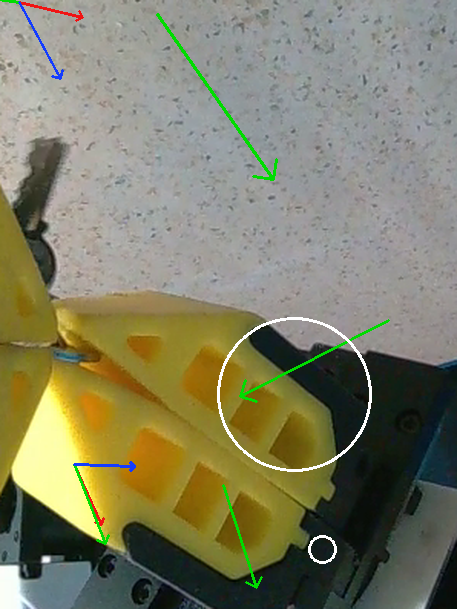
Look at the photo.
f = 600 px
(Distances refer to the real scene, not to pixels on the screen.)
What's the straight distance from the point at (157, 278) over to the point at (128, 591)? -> Estimated: 23.9 centimeters.
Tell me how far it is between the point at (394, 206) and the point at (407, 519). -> ~21.5 centimeters
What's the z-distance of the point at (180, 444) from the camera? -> Estimated at 10.9 centimeters.
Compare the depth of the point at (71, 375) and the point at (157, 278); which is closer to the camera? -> The point at (71, 375).
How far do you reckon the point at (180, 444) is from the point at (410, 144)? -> About 22.5 centimeters, straight-line.
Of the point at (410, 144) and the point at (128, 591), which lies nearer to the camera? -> The point at (128, 591) is the nearer one.
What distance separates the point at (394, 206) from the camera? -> Maybe 33.0 centimeters.
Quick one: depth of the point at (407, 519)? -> About 15.0 centimeters from the camera.
